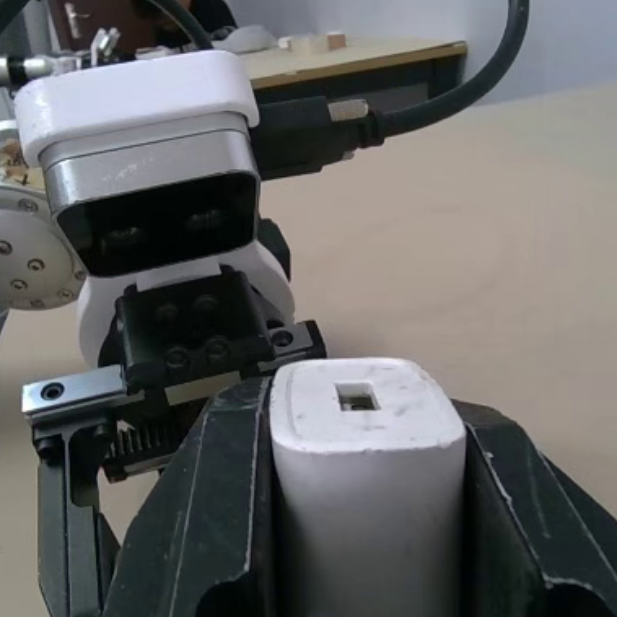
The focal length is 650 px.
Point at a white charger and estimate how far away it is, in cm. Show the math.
Position in the image: (368, 435)
Opposite edges: (282, 539), (459, 537)
Size in the image = sqrt((459 - 282)**2 + (539 - 537)**2) = 177 px
Real size ~ 2.0 cm
Depth = focal length * real size / size in the image = 650 * 2.0 / 177 = 7.3 cm
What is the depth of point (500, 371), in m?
0.241
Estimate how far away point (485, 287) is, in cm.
30.7
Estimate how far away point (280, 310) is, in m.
0.189
